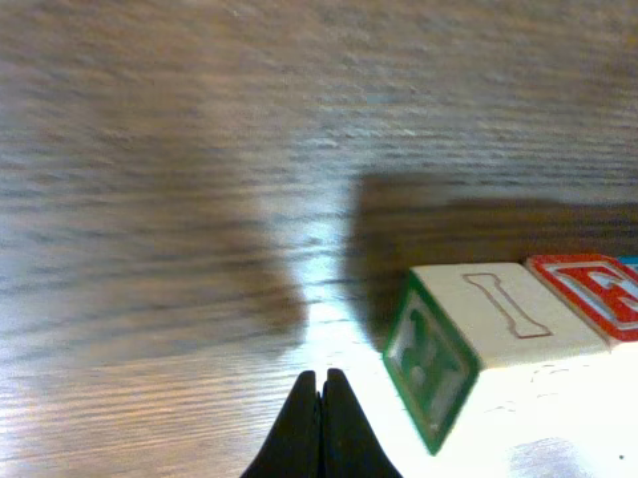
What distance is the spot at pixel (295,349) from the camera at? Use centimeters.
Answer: Looking through the camera, the spot at pixel (295,349) is about 10.0 centimetres away.
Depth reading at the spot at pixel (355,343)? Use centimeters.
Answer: The spot at pixel (355,343) has a depth from the camera of 10.5 centimetres.
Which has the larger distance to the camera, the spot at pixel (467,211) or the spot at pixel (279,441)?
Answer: Comparing how far the spot at pixel (467,211) and the spot at pixel (279,441) are from the camera, the farther is the spot at pixel (467,211).
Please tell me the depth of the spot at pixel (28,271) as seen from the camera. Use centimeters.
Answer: In camera coordinates, the spot at pixel (28,271) has a depth of 7.2 centimetres.
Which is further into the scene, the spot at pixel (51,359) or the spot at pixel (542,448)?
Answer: Given the spot at pixel (51,359) and the spot at pixel (542,448), the farther one from the lens is the spot at pixel (542,448).
